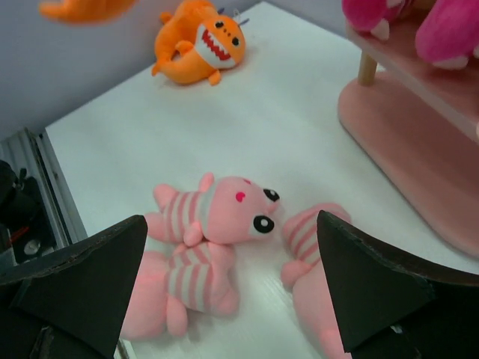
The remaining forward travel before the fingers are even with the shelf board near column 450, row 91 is 6.9 inches.
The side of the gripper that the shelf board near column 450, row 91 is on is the right.
